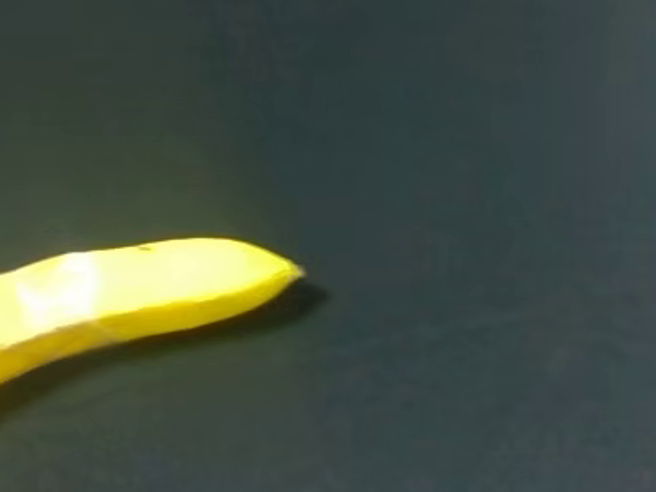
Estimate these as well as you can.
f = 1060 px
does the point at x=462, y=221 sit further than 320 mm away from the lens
Yes.
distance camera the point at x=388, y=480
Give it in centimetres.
It's roughly 39.2 cm from the lens.
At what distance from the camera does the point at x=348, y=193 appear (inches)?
About 18.9 in.
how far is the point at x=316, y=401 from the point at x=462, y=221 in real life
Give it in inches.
Around 4.5 in, point to point.
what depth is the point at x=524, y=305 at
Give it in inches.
Roughly 17.5 in from the viewpoint.
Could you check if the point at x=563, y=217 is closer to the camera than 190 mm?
No.
